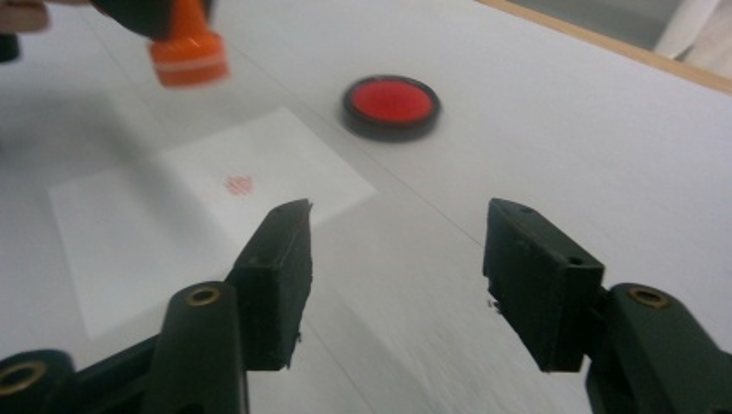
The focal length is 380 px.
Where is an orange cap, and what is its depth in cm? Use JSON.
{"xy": [189, 56], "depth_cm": 12.9}
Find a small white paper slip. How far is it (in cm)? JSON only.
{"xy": [159, 218], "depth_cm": 19.2}
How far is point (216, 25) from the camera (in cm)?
36.0
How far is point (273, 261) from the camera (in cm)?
7.1
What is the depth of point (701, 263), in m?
0.188
